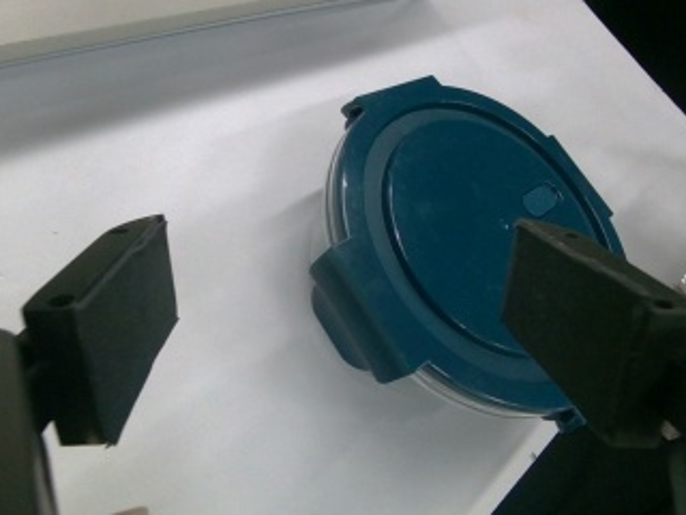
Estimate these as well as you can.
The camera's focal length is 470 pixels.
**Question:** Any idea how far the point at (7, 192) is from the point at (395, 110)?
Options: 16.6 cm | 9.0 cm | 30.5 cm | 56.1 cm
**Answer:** 16.6 cm

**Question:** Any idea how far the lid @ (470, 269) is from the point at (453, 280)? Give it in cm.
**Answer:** 1.1 cm

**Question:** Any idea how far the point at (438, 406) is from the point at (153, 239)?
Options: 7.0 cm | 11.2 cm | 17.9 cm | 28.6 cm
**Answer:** 17.9 cm

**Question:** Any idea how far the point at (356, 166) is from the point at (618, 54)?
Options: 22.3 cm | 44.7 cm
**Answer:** 44.7 cm

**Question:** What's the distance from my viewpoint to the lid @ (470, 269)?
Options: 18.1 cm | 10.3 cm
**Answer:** 18.1 cm

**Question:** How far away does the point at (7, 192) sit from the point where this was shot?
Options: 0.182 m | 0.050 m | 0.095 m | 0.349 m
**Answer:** 0.182 m

